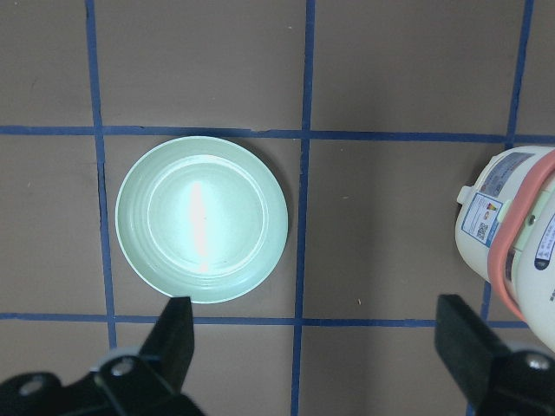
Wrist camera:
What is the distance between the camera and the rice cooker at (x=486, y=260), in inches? roughly 15.7 inches
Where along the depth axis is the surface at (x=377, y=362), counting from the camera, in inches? roughly 20.3 inches
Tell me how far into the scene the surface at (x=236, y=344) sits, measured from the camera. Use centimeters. roughly 51.1 centimeters
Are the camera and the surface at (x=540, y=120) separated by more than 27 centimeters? yes
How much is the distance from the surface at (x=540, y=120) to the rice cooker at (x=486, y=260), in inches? roughly 8.1 inches
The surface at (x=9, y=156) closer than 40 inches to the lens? yes
